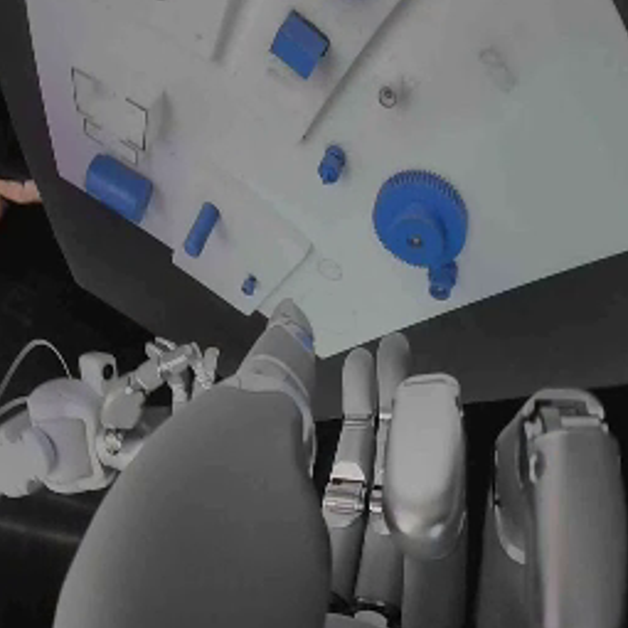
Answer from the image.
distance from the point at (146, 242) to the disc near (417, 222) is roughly 33.7 cm
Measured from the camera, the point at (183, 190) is 28.9 cm away.
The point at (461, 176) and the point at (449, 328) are 13.8 cm apart.
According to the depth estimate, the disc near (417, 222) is 19.7 cm from the camera.
